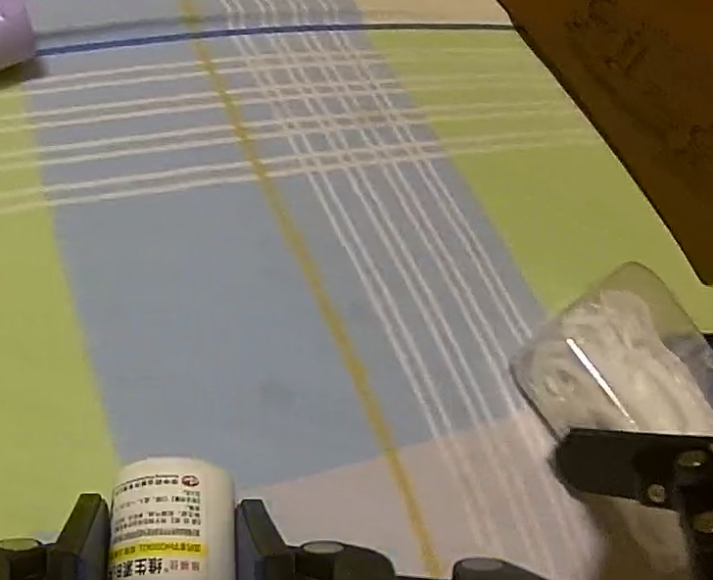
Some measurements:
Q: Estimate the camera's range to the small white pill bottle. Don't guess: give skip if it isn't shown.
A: ~12.7 centimetres
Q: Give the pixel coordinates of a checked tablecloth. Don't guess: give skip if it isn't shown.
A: (194, 264)
